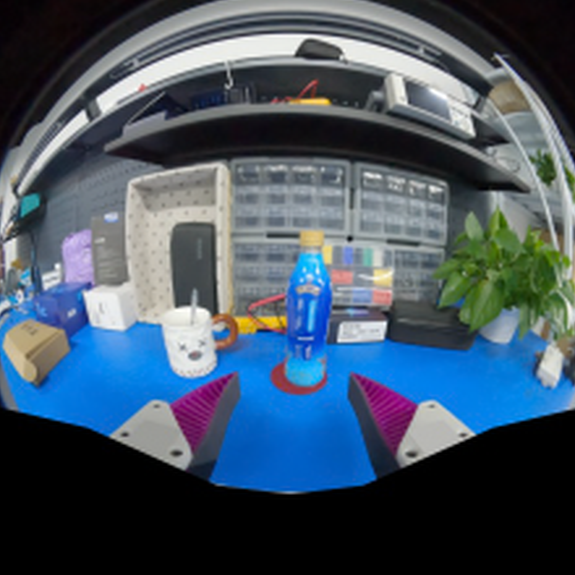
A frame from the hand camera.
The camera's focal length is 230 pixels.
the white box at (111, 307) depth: 415 mm.
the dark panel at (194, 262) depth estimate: 446 mm.
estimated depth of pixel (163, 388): 286 mm.
